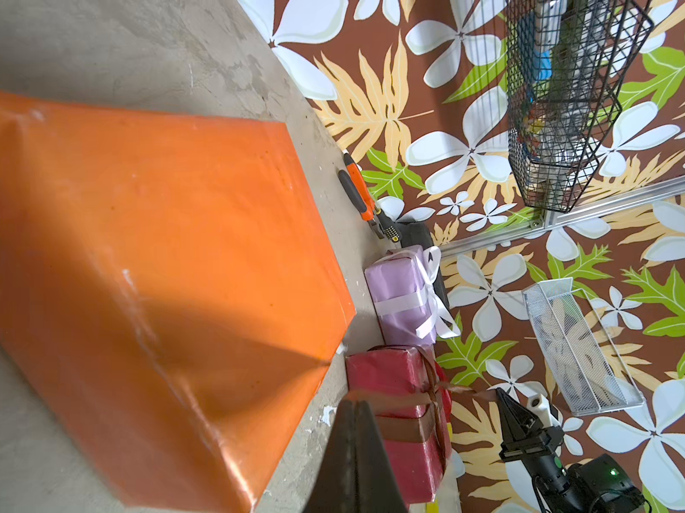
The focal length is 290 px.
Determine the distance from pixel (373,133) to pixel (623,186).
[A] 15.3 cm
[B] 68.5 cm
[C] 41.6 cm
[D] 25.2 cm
B
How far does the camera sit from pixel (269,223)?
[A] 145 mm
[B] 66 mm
A
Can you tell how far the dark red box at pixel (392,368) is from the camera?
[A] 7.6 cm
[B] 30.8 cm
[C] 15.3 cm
B
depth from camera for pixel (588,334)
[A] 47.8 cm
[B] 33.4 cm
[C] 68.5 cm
C
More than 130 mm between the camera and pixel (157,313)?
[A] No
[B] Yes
A
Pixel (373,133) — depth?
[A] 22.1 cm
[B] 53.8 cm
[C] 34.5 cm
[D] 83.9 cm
B
